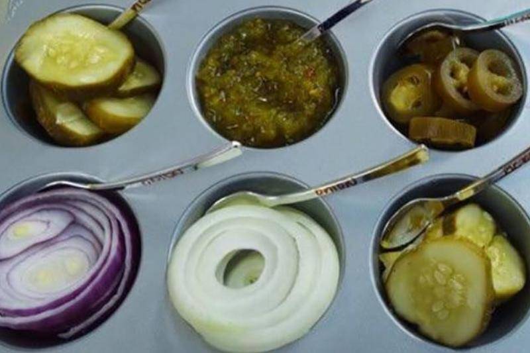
<question>Where along the depth axis is the spot at pixel (338, 179), counting from the camera? (in centimeters) Return JSON.</question>
<answer>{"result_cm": 53.2}</answer>
<question>For the log: distance between the white onion slice @ (273, 290) and the spot at pixel (4, 51)? (in centimeters) Return JSON.</question>
<answer>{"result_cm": 18.0}</answer>
<question>What's the camera's distance to the white onion slice @ (273, 290)? (in centimeters) Return JSON.</question>
<answer>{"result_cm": 49.9}</answer>
<question>So how far away from us is the dill pickle slice @ (75, 55) in this picture? (in centimeters) Return JSON.</question>
<answer>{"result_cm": 55.8}</answer>
<question>How far into the scene is the spot at pixel (4, 51), counting from the camera? (in centimeters) Return JSON.</question>
<answer>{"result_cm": 58.1}</answer>
